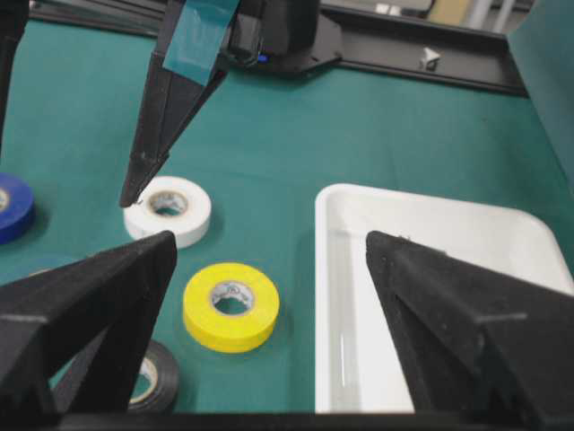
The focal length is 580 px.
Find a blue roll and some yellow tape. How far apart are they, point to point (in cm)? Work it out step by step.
Blue roll: at (16, 197), depth ~ 48.6 cm
Yellow tape: at (224, 332), depth ~ 42.8 cm
Difference in the image plane ~ 20.7 cm
Depth difference = 48.6 - 42.8 = 5.8 cm
Distance = sqrt(difference in the image plane**2 + depth difference**2) = sqrt(20.7**2 + 5.8**2) = 21.5 cm
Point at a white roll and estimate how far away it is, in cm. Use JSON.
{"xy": [174, 204], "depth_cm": 52.0}
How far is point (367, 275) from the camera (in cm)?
51.7
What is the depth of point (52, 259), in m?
0.45
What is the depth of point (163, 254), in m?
0.14
